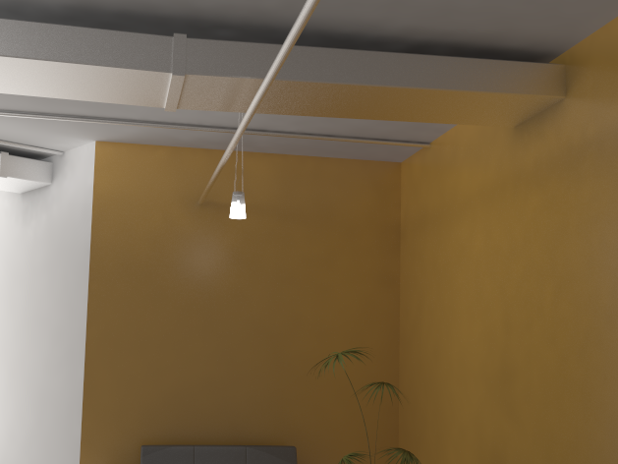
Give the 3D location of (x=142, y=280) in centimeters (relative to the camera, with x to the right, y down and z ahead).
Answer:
(-208, 61, 1086)

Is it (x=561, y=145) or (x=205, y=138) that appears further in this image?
(x=205, y=138)

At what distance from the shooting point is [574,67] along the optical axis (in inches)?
293

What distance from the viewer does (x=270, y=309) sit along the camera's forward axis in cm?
1117

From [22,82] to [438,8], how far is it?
11.2 feet

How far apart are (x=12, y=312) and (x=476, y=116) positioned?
7.43 metres

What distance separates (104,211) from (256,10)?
4814mm

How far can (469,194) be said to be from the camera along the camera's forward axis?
9.50m

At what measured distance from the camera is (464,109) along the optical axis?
7.89 m

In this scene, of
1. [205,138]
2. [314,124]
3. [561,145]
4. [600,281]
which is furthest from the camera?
[205,138]

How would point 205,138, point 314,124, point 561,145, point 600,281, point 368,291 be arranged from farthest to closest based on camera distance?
point 368,291 > point 205,138 > point 314,124 > point 561,145 > point 600,281

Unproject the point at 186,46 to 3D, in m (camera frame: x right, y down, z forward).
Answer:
(-0.96, -1.45, 6.86)

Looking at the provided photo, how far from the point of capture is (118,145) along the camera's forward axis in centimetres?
1104

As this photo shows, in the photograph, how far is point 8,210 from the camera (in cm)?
1274

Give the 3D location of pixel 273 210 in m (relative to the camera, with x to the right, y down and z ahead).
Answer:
(-0.46, -0.27, 11.36)

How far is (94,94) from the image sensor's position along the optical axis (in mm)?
7455

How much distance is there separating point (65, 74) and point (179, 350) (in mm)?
4780

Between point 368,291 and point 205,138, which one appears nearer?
point 205,138

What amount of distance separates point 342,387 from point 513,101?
4947 millimetres

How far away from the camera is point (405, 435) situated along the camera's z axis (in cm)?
1105

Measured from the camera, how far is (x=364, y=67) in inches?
283

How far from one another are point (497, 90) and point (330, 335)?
15.8 ft

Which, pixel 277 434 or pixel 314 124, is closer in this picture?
pixel 314 124
